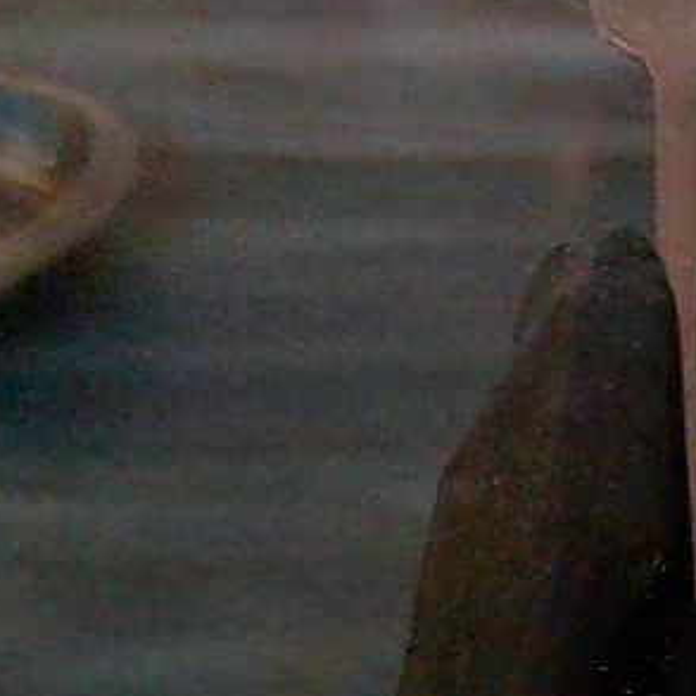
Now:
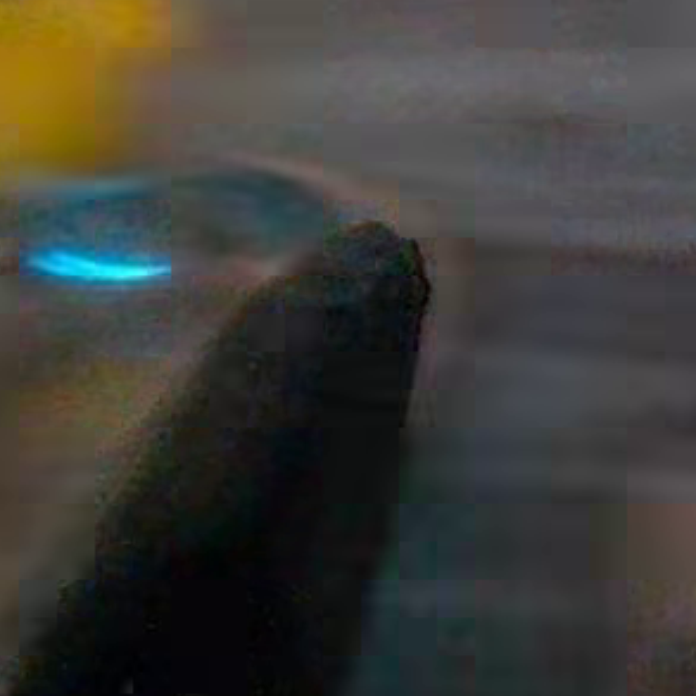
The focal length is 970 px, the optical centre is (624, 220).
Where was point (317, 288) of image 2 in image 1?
on the gripper
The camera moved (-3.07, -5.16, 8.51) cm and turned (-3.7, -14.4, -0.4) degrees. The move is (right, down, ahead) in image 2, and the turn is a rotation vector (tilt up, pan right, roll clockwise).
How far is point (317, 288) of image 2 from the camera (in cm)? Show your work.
In image 1: it moves with the camera, so can't triangulate
Depth ≈ 8.1 cm
